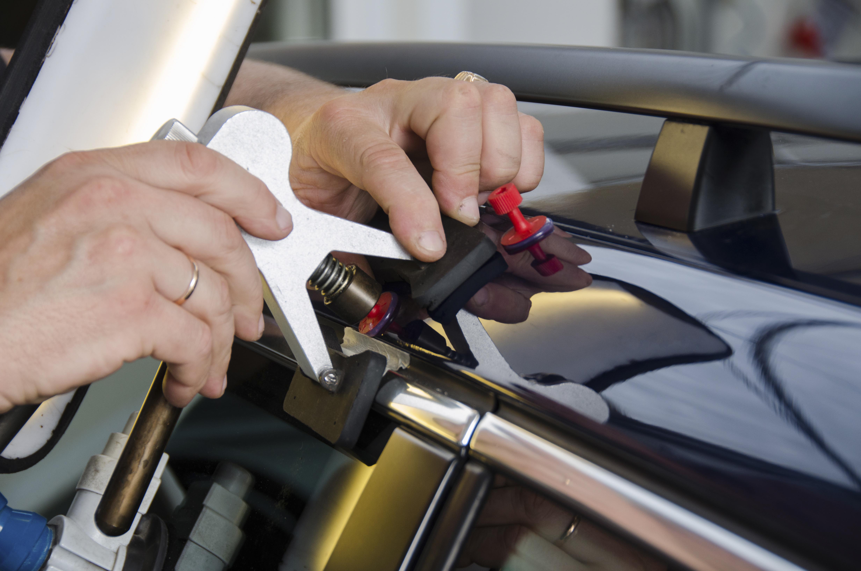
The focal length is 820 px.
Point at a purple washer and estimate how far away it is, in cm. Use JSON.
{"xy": [531, 239], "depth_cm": 43.5}
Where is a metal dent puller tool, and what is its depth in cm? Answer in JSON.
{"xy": [278, 290], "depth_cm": 38.7}
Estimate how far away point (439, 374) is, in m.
0.37
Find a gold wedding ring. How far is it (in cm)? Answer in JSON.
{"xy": [191, 283], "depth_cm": 35.7}
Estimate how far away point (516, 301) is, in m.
0.40
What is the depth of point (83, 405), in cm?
49.9
